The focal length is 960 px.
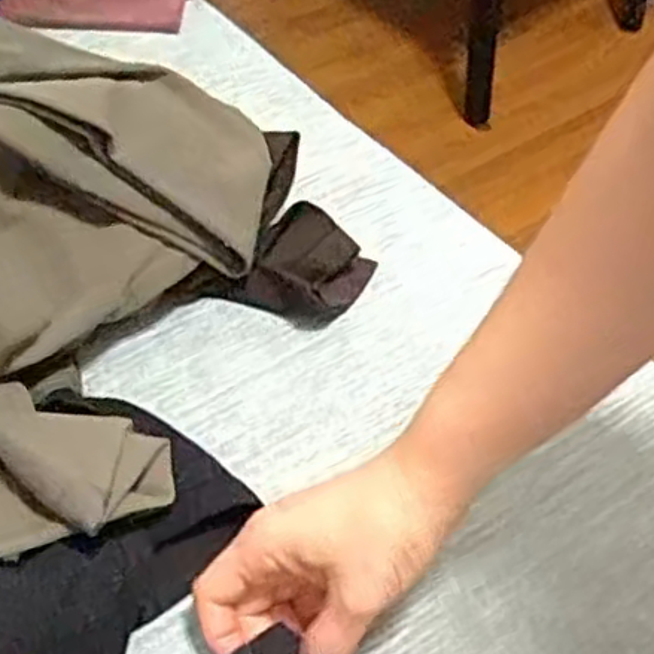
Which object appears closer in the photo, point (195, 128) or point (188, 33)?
point (195, 128)

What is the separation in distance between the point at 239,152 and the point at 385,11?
1.107m

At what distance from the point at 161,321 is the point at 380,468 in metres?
0.226

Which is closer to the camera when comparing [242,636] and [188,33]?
[242,636]

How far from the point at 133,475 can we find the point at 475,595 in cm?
17.8

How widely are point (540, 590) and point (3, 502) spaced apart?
0.858 ft

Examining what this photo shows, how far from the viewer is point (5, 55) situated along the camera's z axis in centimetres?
52.7

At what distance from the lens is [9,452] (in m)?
0.448

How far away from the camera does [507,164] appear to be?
1368mm

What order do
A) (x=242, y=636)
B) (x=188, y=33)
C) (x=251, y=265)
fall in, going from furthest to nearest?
1. (x=188, y=33)
2. (x=251, y=265)
3. (x=242, y=636)

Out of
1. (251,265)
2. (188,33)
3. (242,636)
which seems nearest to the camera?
(242,636)

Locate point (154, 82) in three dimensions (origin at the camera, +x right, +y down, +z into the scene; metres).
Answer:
(-0.107, -0.151, 0.578)

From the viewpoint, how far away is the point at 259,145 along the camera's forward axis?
630 mm

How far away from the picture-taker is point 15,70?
0.523 metres

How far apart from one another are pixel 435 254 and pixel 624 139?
0.932ft

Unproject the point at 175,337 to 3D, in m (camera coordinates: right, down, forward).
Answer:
(-0.093, 0.006, 0.575)

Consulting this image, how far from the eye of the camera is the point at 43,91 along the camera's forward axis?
496mm

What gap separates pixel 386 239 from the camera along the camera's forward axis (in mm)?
641

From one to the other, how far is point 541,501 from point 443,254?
0.188 metres

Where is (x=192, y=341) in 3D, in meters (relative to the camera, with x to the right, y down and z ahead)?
(-0.082, 0.009, 0.574)

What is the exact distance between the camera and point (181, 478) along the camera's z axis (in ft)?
1.581

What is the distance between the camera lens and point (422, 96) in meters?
1.502
